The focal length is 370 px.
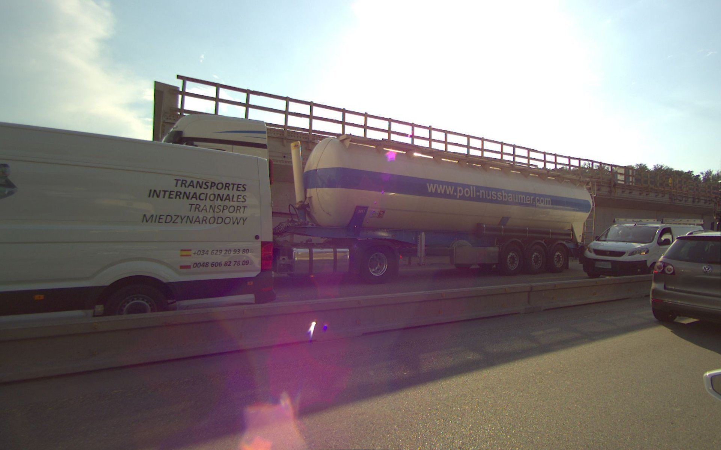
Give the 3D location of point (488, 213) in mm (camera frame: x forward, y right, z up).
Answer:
(12133, 4106, 459)

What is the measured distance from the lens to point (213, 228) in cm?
511

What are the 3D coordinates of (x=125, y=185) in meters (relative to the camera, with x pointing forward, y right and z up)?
(4.62, -2.97, 0.51)

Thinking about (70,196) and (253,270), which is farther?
(253,270)

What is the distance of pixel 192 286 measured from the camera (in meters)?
5.00

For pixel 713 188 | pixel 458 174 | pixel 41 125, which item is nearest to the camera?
pixel 41 125

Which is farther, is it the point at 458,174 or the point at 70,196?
the point at 458,174

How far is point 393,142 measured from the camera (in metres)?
10.3

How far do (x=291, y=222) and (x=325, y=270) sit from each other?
3.67 metres

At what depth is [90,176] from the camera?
14.6 feet

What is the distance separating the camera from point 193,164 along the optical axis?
5.07 meters

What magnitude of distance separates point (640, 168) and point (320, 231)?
32.3 metres

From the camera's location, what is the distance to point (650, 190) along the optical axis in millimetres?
31600

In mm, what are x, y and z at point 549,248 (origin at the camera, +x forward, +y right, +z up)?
(13773, 6939, -762)

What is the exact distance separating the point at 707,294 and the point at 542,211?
338 inches

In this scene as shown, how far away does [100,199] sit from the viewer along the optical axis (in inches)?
178

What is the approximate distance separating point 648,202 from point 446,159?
3079 centimetres

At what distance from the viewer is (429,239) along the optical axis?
11.5m

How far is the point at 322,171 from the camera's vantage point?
32.4ft

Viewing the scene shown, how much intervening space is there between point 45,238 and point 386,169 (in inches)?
288

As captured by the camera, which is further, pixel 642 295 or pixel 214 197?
pixel 642 295

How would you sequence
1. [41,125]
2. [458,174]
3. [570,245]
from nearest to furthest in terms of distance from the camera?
[41,125] → [458,174] → [570,245]

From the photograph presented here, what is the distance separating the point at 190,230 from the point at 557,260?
13.4 metres
